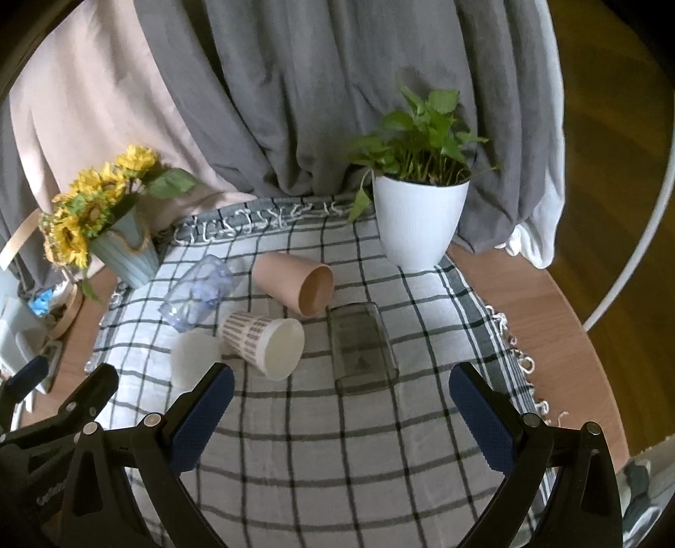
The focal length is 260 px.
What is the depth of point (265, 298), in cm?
38.0
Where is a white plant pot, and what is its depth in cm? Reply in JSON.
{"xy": [418, 217], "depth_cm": 31.4}
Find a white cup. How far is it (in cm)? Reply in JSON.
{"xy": [273, 345], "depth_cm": 26.1}
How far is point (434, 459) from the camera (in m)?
0.21
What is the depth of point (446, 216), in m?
0.31
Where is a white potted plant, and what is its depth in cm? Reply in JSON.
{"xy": [418, 170], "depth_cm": 31.4}
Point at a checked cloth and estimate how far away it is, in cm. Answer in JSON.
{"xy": [301, 465], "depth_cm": 22.2}
